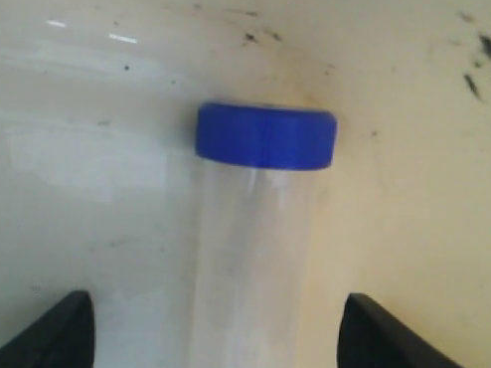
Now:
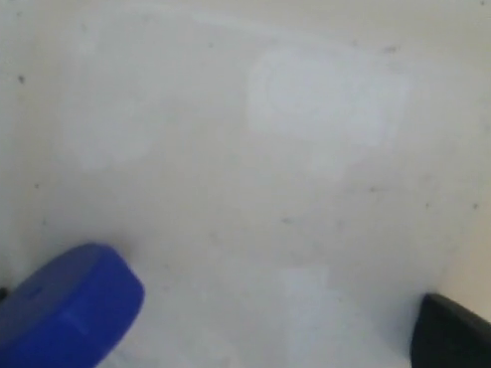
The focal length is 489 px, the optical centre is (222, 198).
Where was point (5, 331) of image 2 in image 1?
on the gripper
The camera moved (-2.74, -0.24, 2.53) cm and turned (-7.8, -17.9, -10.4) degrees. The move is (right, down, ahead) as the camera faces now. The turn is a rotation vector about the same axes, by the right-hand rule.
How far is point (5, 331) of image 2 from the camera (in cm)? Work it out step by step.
Match in image 1: it moves with the camera, so can't triangulate
Estimated depth ≈ 8.9 cm
